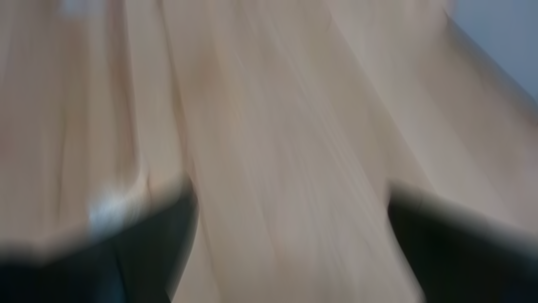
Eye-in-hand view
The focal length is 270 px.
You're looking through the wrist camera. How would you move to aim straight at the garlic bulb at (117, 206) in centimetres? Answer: 12.1 to the left, 4.9 down
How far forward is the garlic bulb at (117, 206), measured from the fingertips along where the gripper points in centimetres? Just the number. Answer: 7.4
